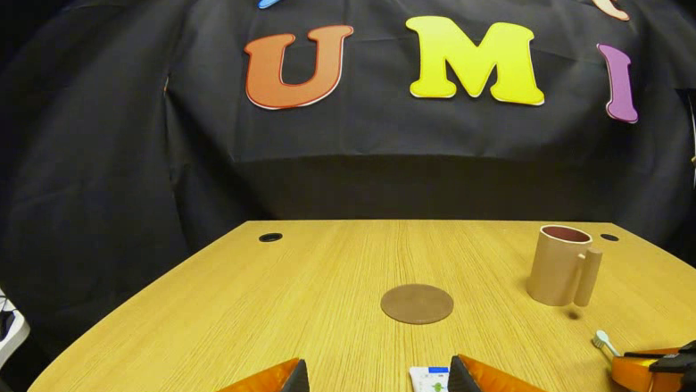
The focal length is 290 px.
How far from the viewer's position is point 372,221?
0.666m

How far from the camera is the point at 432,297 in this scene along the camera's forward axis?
0.322 meters

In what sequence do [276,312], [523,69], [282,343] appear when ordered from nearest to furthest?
[282,343] < [276,312] < [523,69]

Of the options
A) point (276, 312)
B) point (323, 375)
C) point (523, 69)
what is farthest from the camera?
point (523, 69)

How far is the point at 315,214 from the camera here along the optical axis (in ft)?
2.328

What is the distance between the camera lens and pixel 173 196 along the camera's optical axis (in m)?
0.692

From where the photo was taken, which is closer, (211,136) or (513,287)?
(513,287)

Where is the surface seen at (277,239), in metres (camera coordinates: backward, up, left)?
(-0.573, -0.098, 0.146)

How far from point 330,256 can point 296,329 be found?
207 mm

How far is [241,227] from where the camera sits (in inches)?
26.88

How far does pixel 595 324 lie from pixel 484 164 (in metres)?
0.494

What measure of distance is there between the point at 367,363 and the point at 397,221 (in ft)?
1.546

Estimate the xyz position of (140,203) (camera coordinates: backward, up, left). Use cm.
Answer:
(-60.5, 1.2, 54.3)

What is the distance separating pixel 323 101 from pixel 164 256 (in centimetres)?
61.5

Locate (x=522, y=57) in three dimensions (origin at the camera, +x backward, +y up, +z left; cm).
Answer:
(-58.1, 45.6, -43.7)

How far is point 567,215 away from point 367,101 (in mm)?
624

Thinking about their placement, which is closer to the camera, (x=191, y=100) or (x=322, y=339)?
(x=322, y=339)

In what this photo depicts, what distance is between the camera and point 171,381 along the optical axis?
0.180m

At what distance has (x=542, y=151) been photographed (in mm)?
595

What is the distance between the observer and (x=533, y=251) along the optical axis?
0.437 m

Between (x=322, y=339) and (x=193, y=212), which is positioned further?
(x=193, y=212)

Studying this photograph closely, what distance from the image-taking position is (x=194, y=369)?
0.203 meters

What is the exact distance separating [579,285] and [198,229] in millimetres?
829
